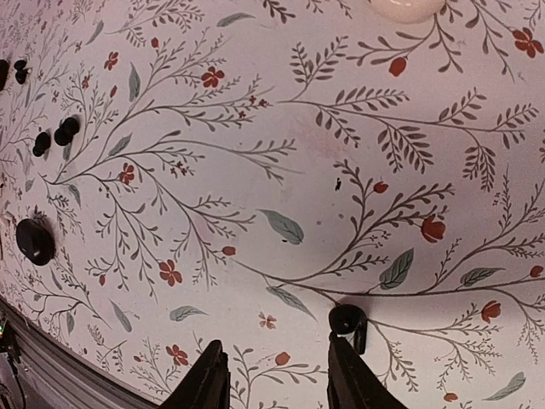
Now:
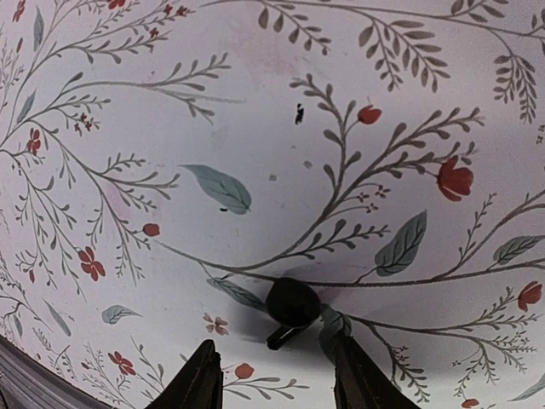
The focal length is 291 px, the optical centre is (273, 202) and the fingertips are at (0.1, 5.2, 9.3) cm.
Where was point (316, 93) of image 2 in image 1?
[349, 172]
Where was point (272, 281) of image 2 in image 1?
[312, 290]
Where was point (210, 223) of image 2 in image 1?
[274, 249]
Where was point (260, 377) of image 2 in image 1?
[293, 364]
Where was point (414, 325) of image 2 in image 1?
[405, 325]
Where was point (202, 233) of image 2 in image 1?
[267, 255]
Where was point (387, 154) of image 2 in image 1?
[390, 212]
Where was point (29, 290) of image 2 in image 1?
[95, 292]
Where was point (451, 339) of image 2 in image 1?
[432, 339]
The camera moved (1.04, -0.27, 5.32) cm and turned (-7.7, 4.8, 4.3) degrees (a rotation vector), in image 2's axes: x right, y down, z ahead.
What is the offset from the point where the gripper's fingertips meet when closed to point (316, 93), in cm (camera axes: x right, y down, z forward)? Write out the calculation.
In image 1: (349, 172)
Lens distortion: too large to triangulate
Depth ≈ 8.0 cm
Right of the camera ≈ 1.2 cm
Down from the camera ≈ -3.2 cm
Offset = (right, down, depth) - fingertips = (1.2, -3.2, 8.0) - (0.1, 5.2, 9.3) = (1.1, -8.4, -1.3) cm
Would closing now pinch that exact spot? no
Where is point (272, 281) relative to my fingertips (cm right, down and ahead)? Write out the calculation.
In image 1: (312, 290)
Lens distortion: small
With the camera's turn undone = (312, 290) rotated by (7.7, -4.8, -4.3) degrees = (291, 246)
Disparity in y = 246 - 281 = -35 px
Pixels from centre = 246 - 202 = 44 px
Depth = (focal length × move down - pixels from centre × move ahead) / disparity = (291 × (-0.27) - 44 × 5.32) / (-35) = (-78.57 - 234.08) / (-35) = -312.65 / (-35) = 8.9 cm
Right of the camera = (x - centre x) × depth / focal length = (272 - 273) × 8.9 / 291 = 0.0 cm
Down from the camera = (y - centre y) × depth / focal length = (281 - 202) × 8.9 / 291 = 2.4 cm
Offset = (right, down, depth) - fingertips = (0.0, 2.4, 8.9) - (0.1, 5.2, 9.3) = (-0.1, -2.8, -0.4) cm
Would closing now pinch that exact spot? no
